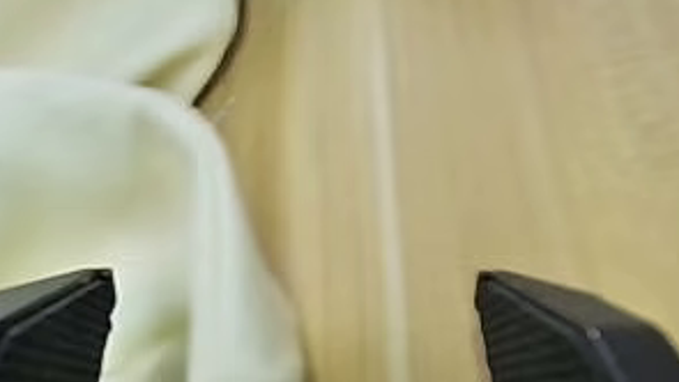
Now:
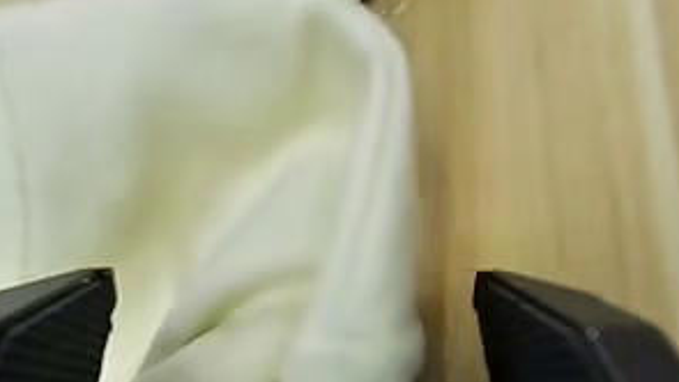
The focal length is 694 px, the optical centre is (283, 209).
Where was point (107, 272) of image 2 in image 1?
on the gripper
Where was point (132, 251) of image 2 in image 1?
out of view
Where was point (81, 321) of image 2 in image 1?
on the gripper
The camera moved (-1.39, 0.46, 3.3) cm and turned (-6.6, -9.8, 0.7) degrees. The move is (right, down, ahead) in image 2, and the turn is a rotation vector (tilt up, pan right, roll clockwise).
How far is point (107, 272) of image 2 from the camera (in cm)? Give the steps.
In image 1: it moves with the camera, so can't triangulate
Estimated depth ≈ 9.6 cm
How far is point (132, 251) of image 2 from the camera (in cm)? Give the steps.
In image 1: out of view, so can't triangulate
Estimated depth ≈ 13.3 cm
